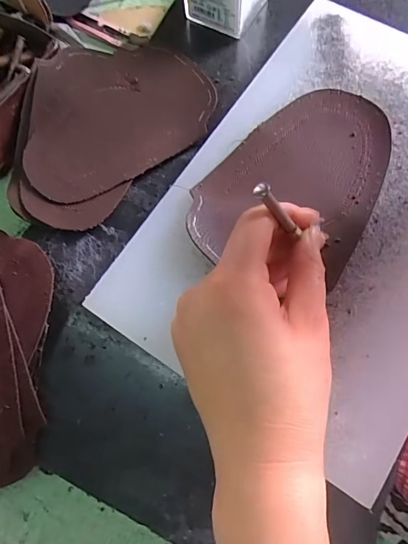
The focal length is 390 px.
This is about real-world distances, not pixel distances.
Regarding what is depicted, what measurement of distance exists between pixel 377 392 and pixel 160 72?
0.925 ft

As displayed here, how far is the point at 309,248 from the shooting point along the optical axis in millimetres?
199

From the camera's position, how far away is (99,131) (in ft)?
0.991

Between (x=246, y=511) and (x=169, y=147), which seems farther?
(x=169, y=147)

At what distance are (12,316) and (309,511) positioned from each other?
20.7 centimetres

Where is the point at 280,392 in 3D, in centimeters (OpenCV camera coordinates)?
(3.0, 4.8, 15.4)

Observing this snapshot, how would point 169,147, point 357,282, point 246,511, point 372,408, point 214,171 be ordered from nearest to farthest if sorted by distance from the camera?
point 246,511
point 372,408
point 357,282
point 214,171
point 169,147

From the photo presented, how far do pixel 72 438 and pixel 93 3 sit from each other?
397 millimetres

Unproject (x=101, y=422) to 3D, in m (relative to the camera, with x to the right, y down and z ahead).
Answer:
(-0.066, 0.097, 0.250)

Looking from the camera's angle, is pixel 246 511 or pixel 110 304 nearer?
pixel 246 511

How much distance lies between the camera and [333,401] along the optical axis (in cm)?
21.9

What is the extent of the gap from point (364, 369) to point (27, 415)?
8.06 inches

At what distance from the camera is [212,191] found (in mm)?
256

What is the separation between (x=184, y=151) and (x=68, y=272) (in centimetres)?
12.6

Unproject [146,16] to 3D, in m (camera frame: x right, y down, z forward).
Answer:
(-0.054, -0.242, 0.367)

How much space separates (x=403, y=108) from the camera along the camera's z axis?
0.273m

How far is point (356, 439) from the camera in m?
0.212

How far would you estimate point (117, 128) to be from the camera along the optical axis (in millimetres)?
303

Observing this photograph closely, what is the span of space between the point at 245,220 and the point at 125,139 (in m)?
0.160

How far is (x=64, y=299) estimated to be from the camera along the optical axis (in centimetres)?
27.4

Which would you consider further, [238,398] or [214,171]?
[214,171]

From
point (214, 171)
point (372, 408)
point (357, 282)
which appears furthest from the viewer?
point (214, 171)

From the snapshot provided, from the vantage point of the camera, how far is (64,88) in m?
0.310
